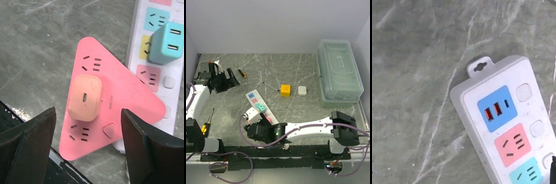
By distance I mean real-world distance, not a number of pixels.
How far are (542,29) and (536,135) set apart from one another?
11.2 centimetres

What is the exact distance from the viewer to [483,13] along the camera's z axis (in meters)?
0.30

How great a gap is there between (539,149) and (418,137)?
4.83 inches

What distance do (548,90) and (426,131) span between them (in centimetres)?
14.6

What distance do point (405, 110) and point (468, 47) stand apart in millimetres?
83

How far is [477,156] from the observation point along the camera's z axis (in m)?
0.32

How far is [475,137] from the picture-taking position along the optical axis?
0.942 feet

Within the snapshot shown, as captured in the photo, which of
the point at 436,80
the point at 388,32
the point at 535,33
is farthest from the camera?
the point at 535,33

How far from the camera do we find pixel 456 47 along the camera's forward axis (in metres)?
0.29

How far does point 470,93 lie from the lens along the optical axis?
0.27m

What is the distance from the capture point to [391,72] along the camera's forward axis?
0.27 metres

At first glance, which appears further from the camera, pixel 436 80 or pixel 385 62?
pixel 436 80

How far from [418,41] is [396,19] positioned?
2.6 centimetres

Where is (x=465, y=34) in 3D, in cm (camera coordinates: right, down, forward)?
(0.2, -5.3, 29.6)

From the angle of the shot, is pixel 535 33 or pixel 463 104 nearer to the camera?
pixel 463 104

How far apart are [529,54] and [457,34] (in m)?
0.08

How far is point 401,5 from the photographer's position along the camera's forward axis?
10.58 inches

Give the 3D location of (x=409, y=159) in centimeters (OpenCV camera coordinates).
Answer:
(-5.1, 6.3, 28.8)

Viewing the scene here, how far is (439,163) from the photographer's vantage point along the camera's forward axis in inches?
11.86

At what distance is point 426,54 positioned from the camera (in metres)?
0.28

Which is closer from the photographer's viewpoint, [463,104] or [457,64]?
[463,104]

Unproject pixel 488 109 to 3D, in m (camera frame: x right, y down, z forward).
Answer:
(0.022, 0.016, 0.280)

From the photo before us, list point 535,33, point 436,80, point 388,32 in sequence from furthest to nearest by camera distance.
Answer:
point 535,33 → point 436,80 → point 388,32
